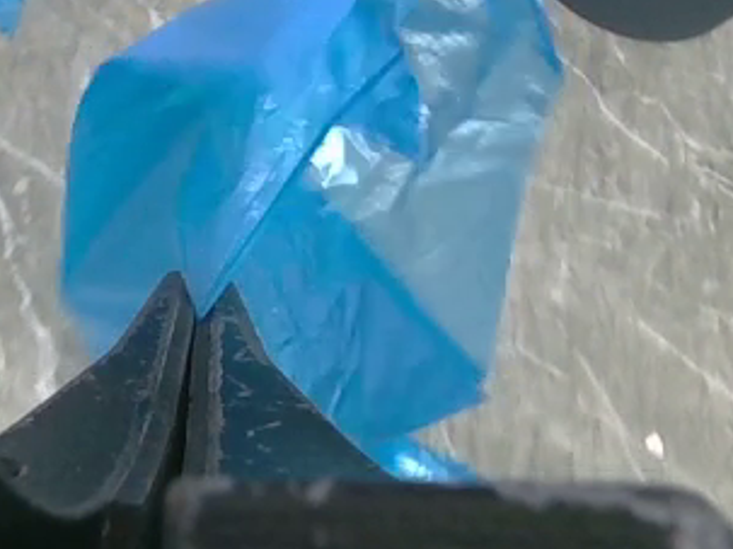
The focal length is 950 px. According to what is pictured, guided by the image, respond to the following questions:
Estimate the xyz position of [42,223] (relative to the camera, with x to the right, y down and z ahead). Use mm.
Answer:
(-140, -22, 397)

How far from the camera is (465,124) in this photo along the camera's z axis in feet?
0.69

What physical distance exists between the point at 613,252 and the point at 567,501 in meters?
0.47

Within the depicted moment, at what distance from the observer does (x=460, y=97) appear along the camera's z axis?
0.670 feet

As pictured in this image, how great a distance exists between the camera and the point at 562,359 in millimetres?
468

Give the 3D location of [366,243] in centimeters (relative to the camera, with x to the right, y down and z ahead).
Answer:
(0.0, -0.7, 20.2)

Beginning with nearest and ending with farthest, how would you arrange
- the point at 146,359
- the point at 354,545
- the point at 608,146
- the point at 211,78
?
the point at 354,545 → the point at 146,359 → the point at 211,78 → the point at 608,146

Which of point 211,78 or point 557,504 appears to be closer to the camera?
point 557,504

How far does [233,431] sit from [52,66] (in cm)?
37.3

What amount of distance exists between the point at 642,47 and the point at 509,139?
0.36 meters

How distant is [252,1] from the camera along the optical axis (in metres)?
0.15

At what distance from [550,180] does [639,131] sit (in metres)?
0.07

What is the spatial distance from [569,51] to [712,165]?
9.8cm

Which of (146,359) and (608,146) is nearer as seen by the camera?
(146,359)

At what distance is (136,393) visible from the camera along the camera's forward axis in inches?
3.76

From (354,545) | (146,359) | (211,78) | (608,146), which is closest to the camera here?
(354,545)

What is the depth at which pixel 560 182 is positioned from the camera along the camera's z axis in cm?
49.6

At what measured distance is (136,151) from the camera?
0.521ft

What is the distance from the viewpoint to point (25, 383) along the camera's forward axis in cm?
37.8

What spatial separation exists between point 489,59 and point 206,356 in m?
0.12

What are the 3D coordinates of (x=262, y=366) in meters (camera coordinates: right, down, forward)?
(-0.012, 0.010, 0.106)

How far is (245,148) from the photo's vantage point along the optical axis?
0.14m
